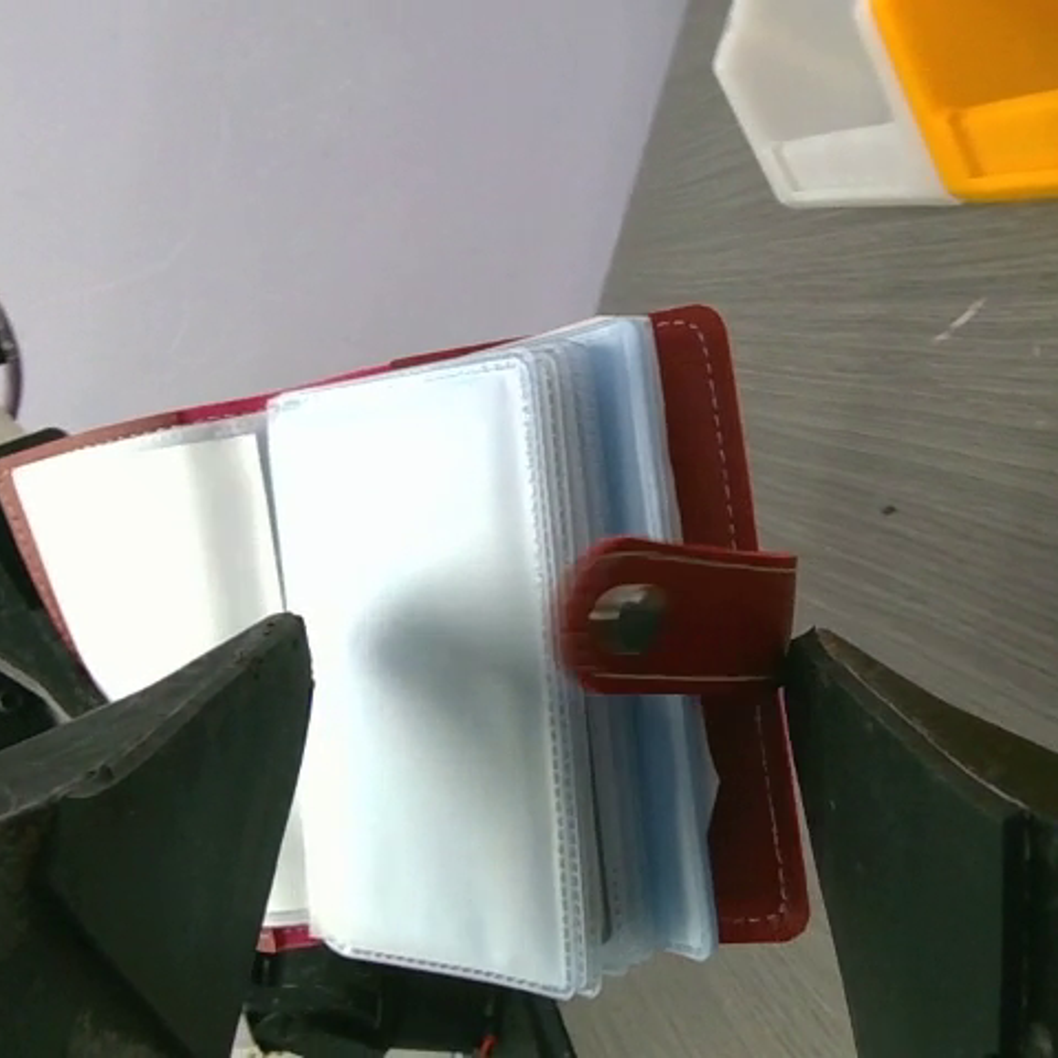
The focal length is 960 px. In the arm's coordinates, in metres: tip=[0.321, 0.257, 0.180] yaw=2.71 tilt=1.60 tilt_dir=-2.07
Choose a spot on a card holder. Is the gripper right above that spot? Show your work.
Card holder: at (441, 662)
Going straight down, the gripper lands at: (545, 639)
Offset right in the picture ≈ -0.006 m
Offset up in the picture ≈ -0.005 m
Picture right, in the arm's axes = (cos(yaw), sin(yaw)) = (cos(2.71), sin(2.71)) = (-0.908, 0.418)
Picture up, in the arm's axes = (-sin(yaw), cos(yaw)) = (-0.418, -0.908)
Move = offset right × picture right + offset up × picture up = -0.006 × (-0.908, 0.418) + (-0.005) × (-0.418, -0.908) = (0.008, 0.002) m
Target = tip + move = (0.321, 0.257) + (0.008, 0.002) = (0.329, 0.259) m
Distance to move = √(0.008² + 0.002²) = 0.008 m
Lined up (within 0.02 m)? 0.008 < 0.02, so yes
